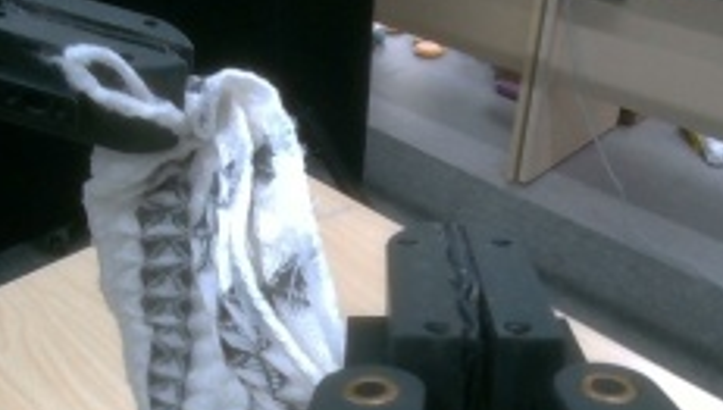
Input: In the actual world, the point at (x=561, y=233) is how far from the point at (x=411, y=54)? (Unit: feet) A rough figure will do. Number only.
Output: 4
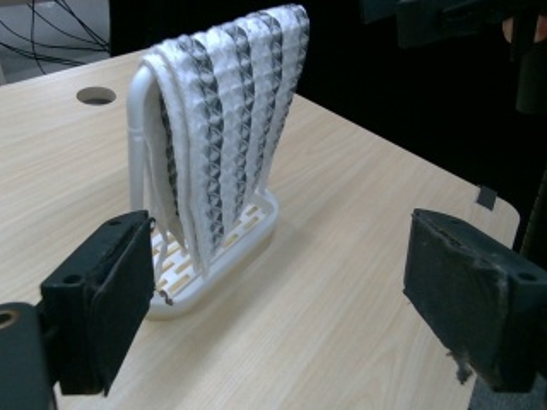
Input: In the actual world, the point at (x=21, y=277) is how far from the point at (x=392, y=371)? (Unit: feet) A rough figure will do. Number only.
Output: 1
